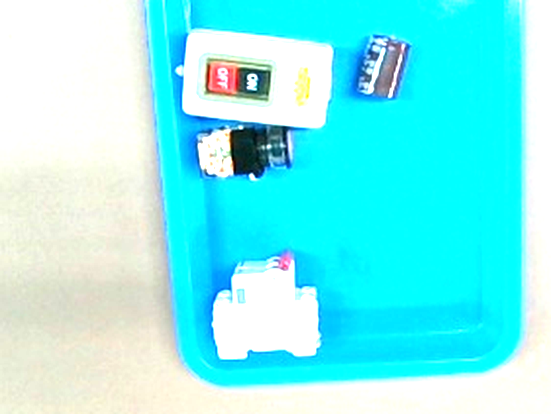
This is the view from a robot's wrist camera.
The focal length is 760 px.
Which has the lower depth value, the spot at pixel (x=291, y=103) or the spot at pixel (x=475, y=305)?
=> the spot at pixel (x=291, y=103)
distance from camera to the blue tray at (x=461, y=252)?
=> 59.0 cm
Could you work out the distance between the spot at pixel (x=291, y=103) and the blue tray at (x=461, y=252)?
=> 18.6 cm
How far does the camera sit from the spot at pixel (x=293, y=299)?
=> 56.9 cm
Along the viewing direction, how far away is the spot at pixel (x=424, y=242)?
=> 59.0 cm
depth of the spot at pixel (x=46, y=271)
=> 61.2 cm
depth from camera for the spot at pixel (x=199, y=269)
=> 58.1 cm
